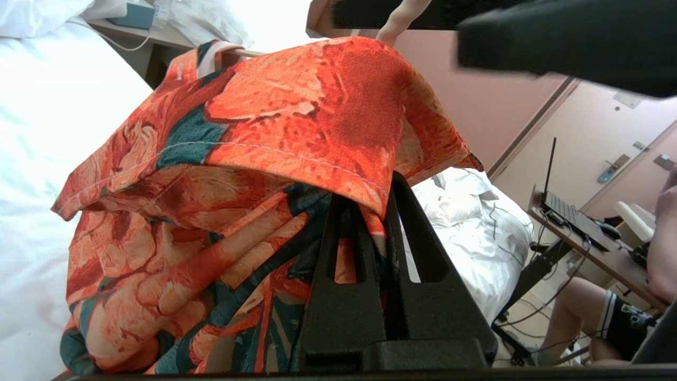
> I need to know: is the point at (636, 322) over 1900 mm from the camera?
no
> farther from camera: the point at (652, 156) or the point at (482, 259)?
the point at (652, 156)
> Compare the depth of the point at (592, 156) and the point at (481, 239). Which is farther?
the point at (592, 156)
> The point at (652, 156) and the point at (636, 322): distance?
around 2452 mm
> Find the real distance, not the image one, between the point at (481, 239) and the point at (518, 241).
around 303 mm
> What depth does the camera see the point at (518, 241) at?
around 1295 mm
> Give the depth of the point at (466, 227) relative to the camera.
around 1102 mm
